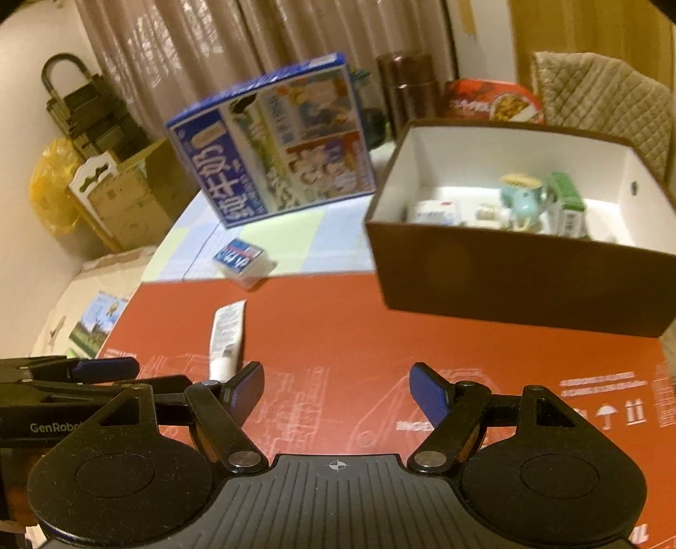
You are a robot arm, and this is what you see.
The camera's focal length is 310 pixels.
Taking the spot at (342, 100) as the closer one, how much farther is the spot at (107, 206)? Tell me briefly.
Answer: The spot at (107, 206) sits deeper in the scene than the spot at (342, 100), by 0.723 m.
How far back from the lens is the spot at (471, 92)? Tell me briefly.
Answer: Relative to the camera, the spot at (471, 92) sits at a depth of 0.472 m.
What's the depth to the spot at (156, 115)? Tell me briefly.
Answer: From the viewpoint of this photo, the spot at (156, 115) is 1.455 m away.
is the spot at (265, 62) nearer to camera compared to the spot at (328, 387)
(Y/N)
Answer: N
